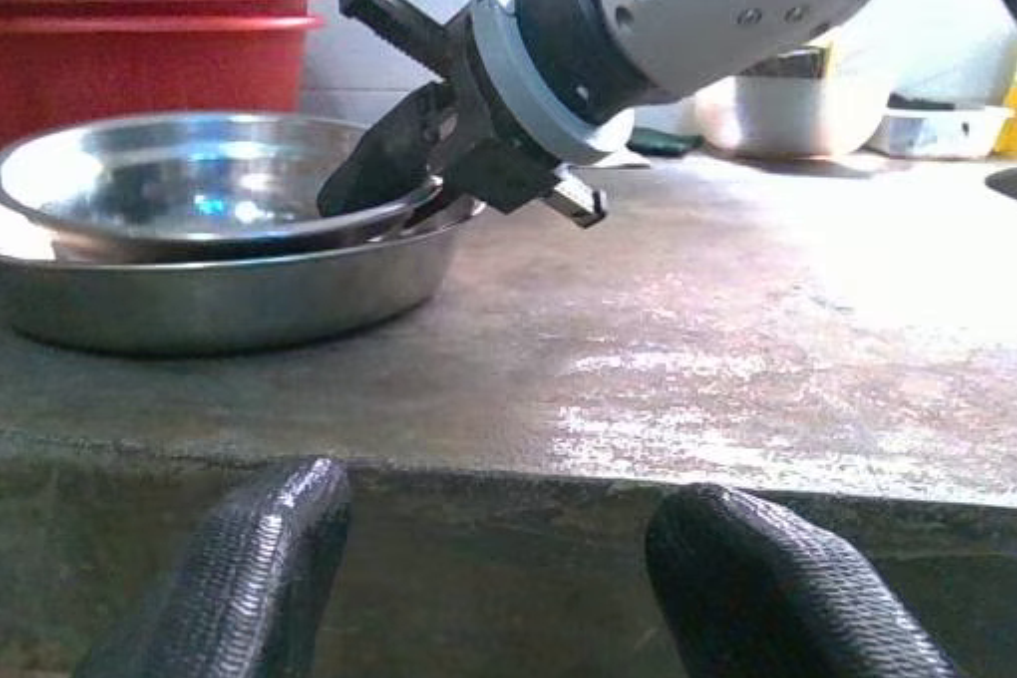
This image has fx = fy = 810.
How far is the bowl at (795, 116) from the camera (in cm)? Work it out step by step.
Actual span ≈ 12.3 cm
Endpoints: (697, 119), (882, 115)
Span in the image = sqrt((882 - 697)^2 + (119 - 115)^2) = 185 px
Distance = focal length * actual span / span in the image = 810 * 12.3 / 185 = 53.9 cm
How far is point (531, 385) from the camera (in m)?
0.216
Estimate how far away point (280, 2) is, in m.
0.477
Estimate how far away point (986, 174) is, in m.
0.506
